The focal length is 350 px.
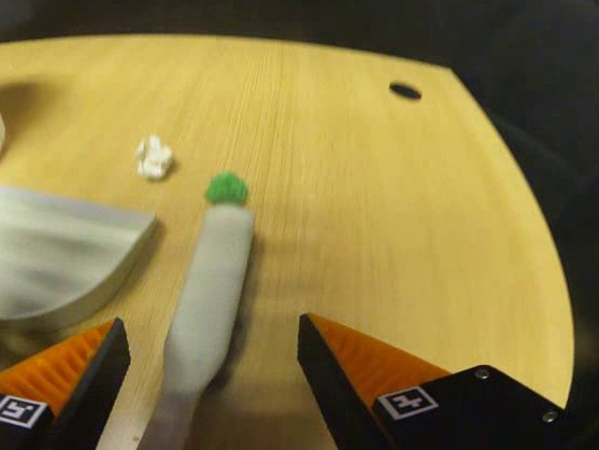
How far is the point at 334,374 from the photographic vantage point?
0.351ft

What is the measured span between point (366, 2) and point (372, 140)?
307 mm

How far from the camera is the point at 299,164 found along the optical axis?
32.4 centimetres

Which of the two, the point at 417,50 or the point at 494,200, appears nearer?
the point at 494,200

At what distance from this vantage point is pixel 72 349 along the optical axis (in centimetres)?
10.4

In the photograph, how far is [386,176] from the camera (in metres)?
0.331

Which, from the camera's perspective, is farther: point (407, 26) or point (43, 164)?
point (407, 26)

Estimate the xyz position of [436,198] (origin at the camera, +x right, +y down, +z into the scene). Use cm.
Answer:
(13.4, -2.6, 32.3)

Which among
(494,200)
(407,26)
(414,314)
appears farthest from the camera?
(407,26)

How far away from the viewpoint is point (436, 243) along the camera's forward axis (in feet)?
0.942

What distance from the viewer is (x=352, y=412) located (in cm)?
8.8

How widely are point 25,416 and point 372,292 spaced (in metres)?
0.226

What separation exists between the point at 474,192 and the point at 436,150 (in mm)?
72

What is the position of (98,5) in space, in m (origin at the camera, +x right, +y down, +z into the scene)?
(-0.317, -0.440, 0.432)

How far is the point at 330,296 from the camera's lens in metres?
0.240

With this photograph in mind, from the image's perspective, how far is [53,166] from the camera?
0.269 metres

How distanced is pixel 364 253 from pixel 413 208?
3.06 inches
